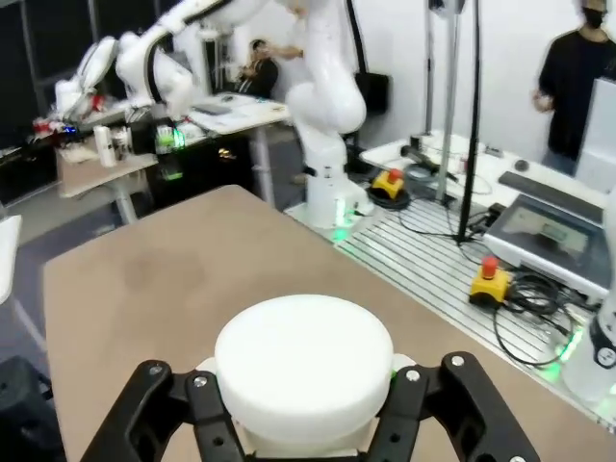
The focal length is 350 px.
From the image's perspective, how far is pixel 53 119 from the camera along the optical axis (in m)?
2.879

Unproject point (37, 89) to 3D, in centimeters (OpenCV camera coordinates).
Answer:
(-324.2, -179.5, 301.2)

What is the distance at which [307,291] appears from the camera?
59.7 cm

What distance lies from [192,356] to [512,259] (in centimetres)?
76.3

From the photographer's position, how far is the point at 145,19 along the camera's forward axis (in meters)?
3.623

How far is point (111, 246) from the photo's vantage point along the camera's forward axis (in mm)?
762

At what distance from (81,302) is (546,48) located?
2.645 metres

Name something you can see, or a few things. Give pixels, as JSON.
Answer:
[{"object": "white cap", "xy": [303, 358]}]

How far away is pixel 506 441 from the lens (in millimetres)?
70

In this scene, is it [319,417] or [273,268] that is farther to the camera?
[273,268]

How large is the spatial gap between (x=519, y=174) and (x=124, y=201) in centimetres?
180.3

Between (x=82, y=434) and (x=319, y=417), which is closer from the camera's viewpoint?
(x=319, y=417)

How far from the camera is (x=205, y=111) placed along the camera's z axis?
223.4 centimetres

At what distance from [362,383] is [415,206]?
106.0 cm

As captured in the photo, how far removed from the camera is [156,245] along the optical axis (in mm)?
751

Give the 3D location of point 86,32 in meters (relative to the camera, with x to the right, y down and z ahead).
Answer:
(-2.721, -2.547, 3.150)

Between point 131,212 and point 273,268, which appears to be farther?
point 131,212

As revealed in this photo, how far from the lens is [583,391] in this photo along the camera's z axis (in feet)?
1.455
